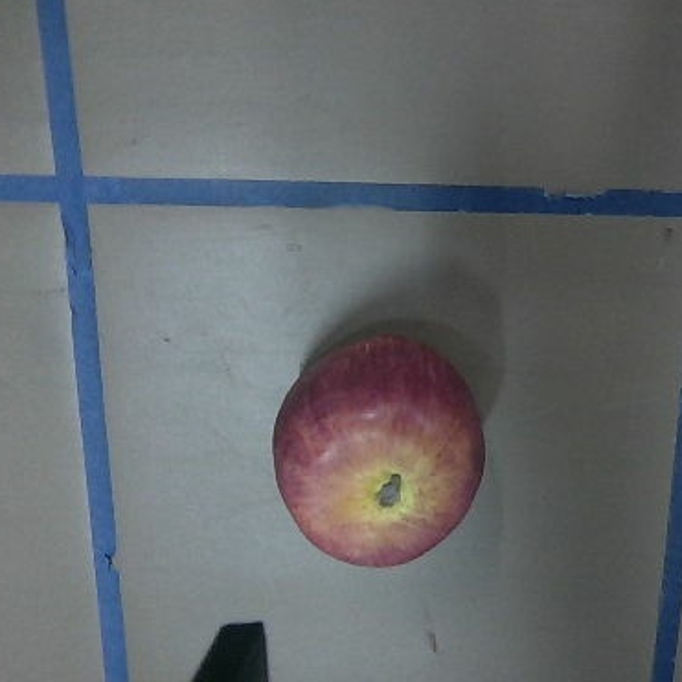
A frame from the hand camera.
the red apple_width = 7.2 centimeters
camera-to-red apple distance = 27.8 centimeters
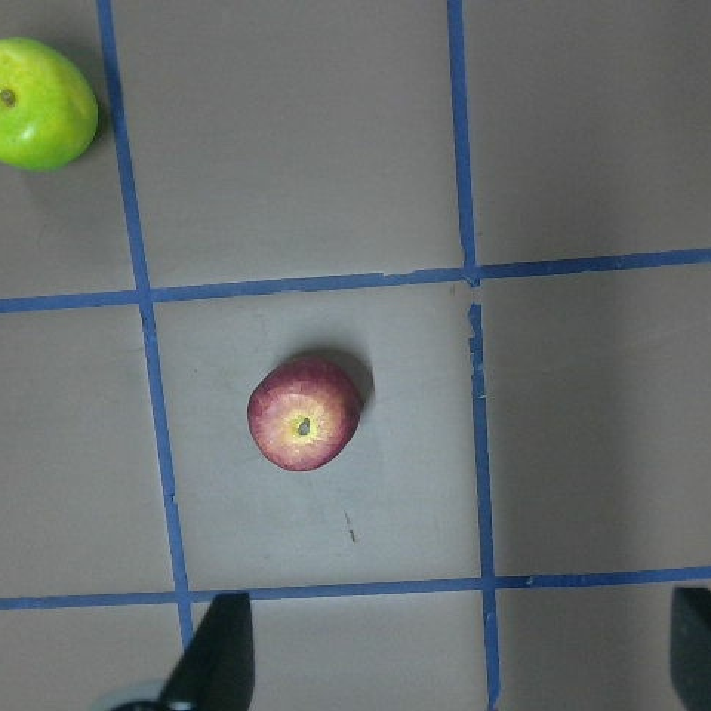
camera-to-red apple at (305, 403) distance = 44.9 centimeters
